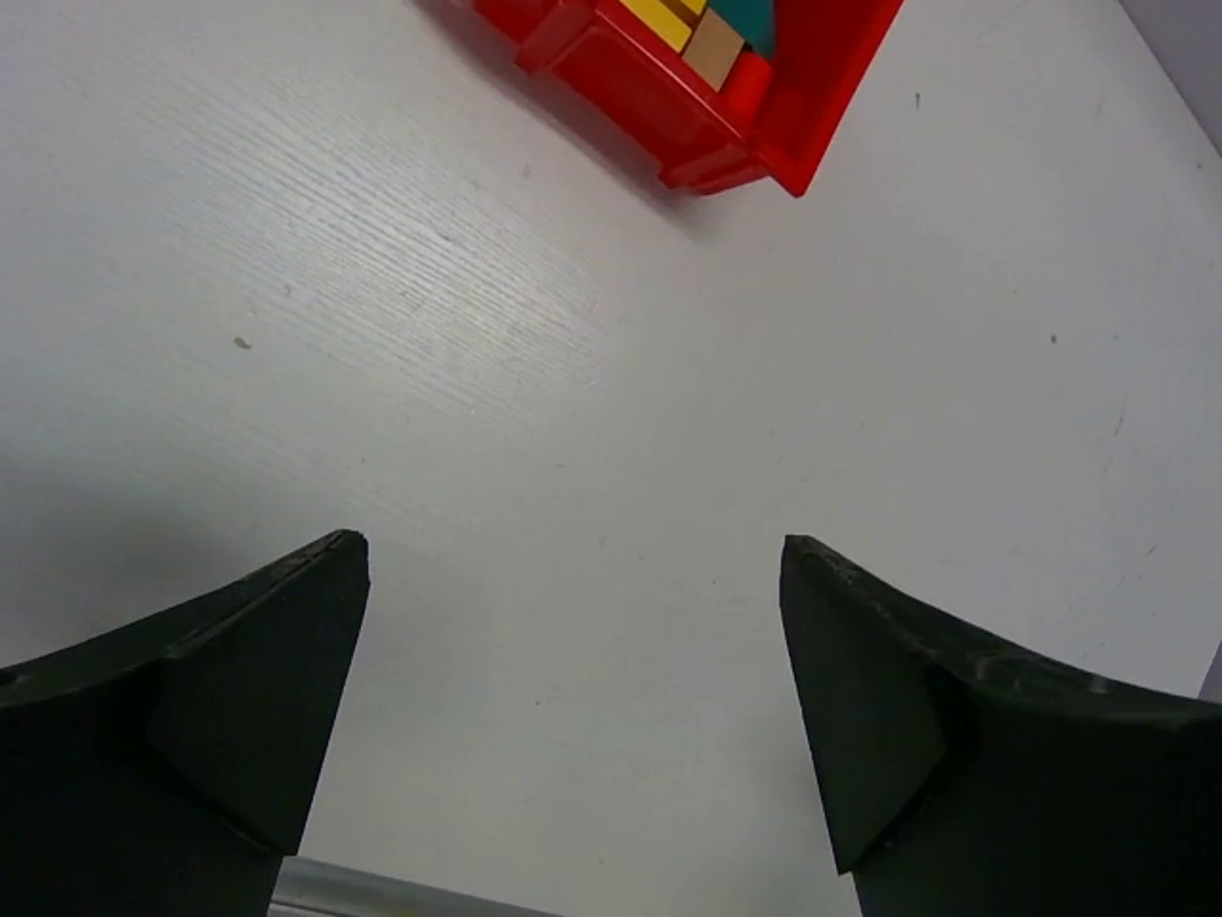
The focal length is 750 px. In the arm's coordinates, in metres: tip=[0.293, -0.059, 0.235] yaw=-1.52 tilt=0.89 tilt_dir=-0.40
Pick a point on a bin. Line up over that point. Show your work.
Bin: at (810, 96)
Where the gripper would land: (363, 455)
Error right in the image ≈ 0.197 m
Error up in the image ≈ 0.167 m
Image right, in the arm's axes = (cos(yaw), sin(yaw)) = (cos(-1.52), sin(-1.52)) = (0.051, -0.999)
Image up, in the arm's axes = (-sin(yaw), cos(yaw)) = (0.999, 0.051)
Move = error right · image right + error up · image up = 0.197 · (0.051, -0.999) + 0.167 · (0.999, 0.051) = (0.177, -0.188) m
New position = tip + move = (0.293, -0.059) + (0.177, -0.188) = (0.470, -0.247) m
Distance to move = √(0.177² + (-0.188)²) = 0.258 m
Lined up already (within 0.02 m)? 0.258 ≥ 0.02, so no
